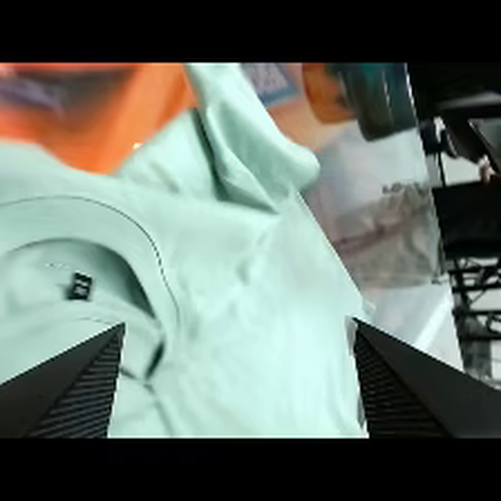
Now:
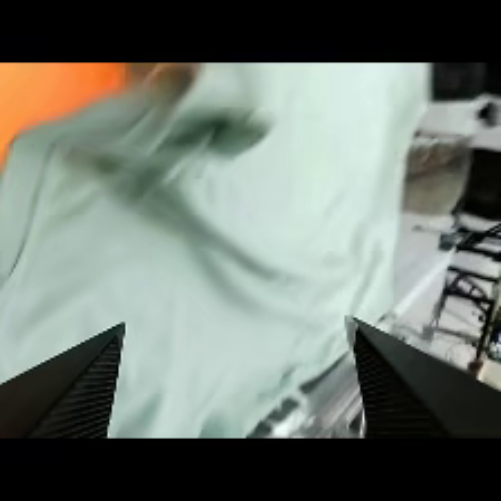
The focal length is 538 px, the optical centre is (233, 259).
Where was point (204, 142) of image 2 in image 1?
moved
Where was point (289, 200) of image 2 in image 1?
[179, 282]
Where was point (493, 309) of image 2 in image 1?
out of view
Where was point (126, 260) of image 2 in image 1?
out of view
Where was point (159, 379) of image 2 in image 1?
out of view
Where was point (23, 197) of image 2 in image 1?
out of view
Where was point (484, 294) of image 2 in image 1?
out of view
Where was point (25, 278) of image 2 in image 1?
out of view
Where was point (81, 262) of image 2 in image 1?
out of view
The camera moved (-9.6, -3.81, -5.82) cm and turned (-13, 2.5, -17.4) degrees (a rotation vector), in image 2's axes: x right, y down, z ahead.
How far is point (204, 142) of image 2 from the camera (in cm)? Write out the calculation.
Match in image 1: it moved, so can't triangulate
Depth ≈ 33.7 cm
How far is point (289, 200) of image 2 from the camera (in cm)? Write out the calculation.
Match in image 1: (179, 282)
Lens distortion: small
With the camera's turn undone = (179, 282) rotated by (13, -2.5, 17.4) degrees = (168, 139)
Parallax in x = 168 - 289 = -121 px
Pixels from centre = 168 - 233 = -65 px
Depth = (focal length × move right - pixels from centre × move ahead) / parallax = (538 × (-9.6) - (-65) × (-5.82)) / (-121) = (-5164.8 - 378.3) / (-121) = -5543.1 / (-121) = 45.8 cm
